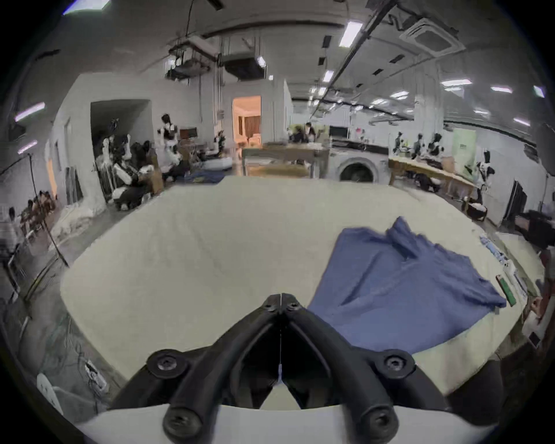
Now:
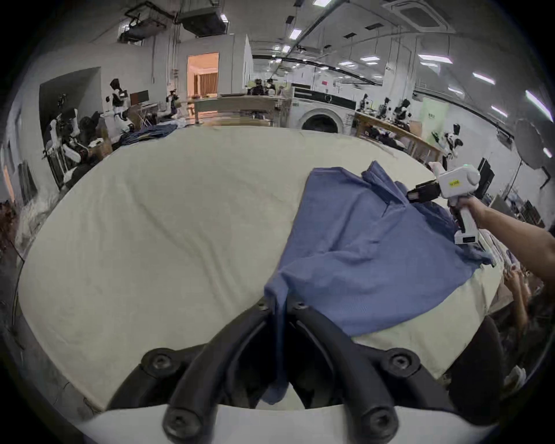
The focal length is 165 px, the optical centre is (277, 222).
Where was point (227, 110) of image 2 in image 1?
[271, 157]
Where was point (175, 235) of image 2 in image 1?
[232, 276]
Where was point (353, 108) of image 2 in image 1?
[387, 154]
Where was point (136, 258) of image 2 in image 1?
[200, 288]
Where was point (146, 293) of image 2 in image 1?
[207, 314]
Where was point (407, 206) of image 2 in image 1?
[422, 260]
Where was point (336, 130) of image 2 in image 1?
[371, 177]
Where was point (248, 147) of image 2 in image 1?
[290, 203]
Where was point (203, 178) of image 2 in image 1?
[253, 232]
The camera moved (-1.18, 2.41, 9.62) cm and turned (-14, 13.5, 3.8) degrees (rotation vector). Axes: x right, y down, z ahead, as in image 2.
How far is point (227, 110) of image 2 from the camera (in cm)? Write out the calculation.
Same point in image 1: (271, 157)
Lens distortion: too large to triangulate
Depth by eye ≈ 120.3 cm
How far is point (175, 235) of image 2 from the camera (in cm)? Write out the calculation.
Same point in image 1: (232, 276)
Lens distortion: too large to triangulate
Depth by eye ≈ 21.9 cm
